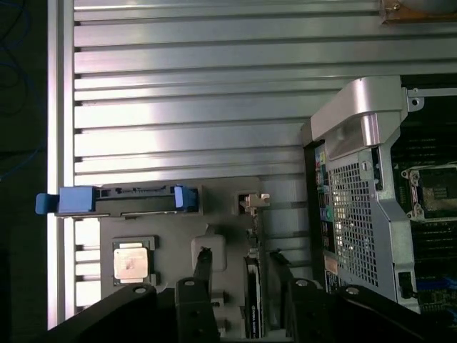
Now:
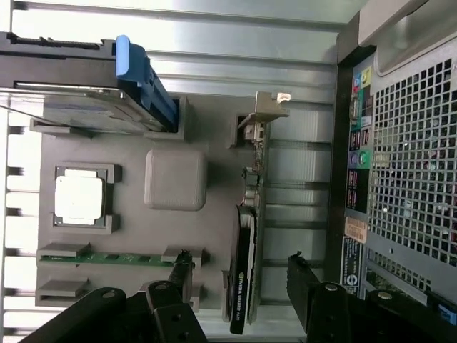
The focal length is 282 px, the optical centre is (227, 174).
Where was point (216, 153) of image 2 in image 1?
[225, 219]
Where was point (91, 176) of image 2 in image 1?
[138, 247]
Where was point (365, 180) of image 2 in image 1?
[331, 229]
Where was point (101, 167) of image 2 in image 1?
[144, 239]
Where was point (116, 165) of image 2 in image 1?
[155, 236]
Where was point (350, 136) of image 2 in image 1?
[319, 197]
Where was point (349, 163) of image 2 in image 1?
[321, 216]
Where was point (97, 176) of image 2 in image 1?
[142, 246]
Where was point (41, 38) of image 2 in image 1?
[132, 188]
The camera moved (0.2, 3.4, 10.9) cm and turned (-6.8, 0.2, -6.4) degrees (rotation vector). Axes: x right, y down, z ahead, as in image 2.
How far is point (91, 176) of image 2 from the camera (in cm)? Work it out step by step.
In image 1: (138, 247)
Lens distortion: small
Corrected for the turn = (138, 247) rotated by (6.8, -0.2, 6.4) degrees = (133, 202)
Disparity in x = 133 − 91 = 42 px
Pixels from centre = 133 − 227 = -94 px
Depth = (focal length × move right − pixels from centre × move ahead) / disparity = (282 × 0.2 − (-94) × 10.9) / 42 = (56.4 − (-1024.6)) / 42 = 1081 / 42 = 25.7 cm
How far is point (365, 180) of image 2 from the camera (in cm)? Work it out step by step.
In image 1: (331, 229)
Lens distortion: small
Corrected for the turn = (331, 229) rotated by (6.8, -0.2, 6.4) degrees = (323, 206)
Disparity in x = 323 − 365 = -42 px
Pixels from centre = 323 − 227 = 96 px
Depth = (focal length × move right − pixels from centre × move ahead) / disparity = (282 × 0.2 − 96 × 10.9) / (-42) = (56.4 − 1046.4) / (-42) = -990 / (-42) = 23.6 cm
